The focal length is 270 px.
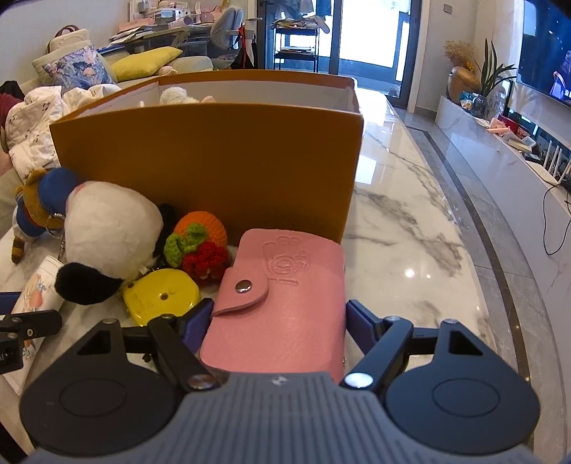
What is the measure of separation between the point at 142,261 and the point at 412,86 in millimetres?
2980

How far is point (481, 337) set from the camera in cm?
15.8

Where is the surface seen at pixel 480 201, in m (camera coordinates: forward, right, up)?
(1.098, 1.037, 0.204)

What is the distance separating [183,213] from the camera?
0.212m

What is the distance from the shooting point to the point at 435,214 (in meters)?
0.274

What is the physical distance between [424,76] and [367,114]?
2361 mm

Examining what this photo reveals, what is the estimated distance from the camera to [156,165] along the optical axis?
0.604ft

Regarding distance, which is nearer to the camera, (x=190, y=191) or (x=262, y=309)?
(x=262, y=309)

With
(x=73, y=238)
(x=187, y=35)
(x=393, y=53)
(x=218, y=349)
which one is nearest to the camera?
(x=218, y=349)

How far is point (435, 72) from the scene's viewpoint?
1.955 meters

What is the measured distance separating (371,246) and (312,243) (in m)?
0.101

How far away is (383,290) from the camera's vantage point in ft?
0.642

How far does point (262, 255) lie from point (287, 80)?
275mm

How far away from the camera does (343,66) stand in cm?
246.2

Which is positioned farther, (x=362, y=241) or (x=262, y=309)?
(x=362, y=241)

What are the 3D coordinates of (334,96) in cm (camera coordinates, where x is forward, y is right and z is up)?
(31.0, 7.0, 18.9)

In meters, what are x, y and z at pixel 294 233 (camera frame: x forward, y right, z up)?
(0.158, 0.008, 0.004)

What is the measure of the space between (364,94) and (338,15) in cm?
222.5

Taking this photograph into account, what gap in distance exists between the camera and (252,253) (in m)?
0.147

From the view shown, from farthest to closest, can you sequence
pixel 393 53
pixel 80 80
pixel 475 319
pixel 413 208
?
1. pixel 393 53
2. pixel 80 80
3. pixel 413 208
4. pixel 475 319

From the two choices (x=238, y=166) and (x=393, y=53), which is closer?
(x=238, y=166)

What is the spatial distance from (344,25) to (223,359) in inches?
124.14

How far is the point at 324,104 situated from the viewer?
32.1cm
